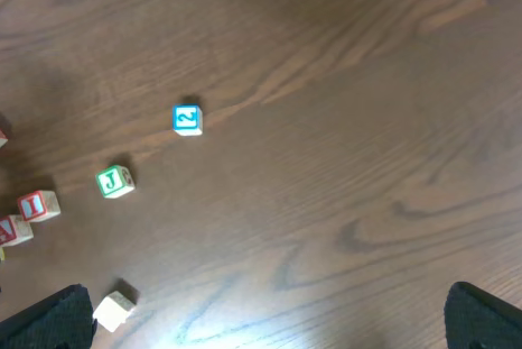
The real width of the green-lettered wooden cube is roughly 38 millimeters.
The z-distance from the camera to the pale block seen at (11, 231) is 426 millimeters.
